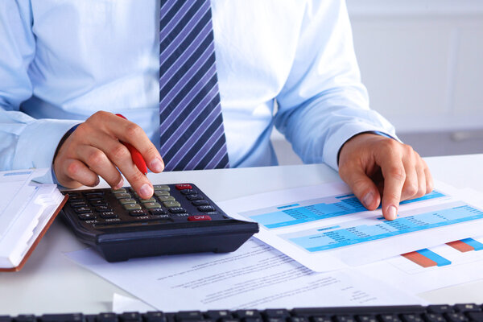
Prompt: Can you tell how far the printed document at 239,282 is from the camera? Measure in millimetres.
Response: approximately 681 millimetres

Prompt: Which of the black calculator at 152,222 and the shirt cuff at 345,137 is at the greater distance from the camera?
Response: the shirt cuff

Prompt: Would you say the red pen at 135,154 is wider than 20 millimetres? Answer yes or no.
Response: no

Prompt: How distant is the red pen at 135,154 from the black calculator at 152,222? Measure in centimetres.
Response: approximately 8.5 centimetres

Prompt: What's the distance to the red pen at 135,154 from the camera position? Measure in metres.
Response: approximately 0.784 metres

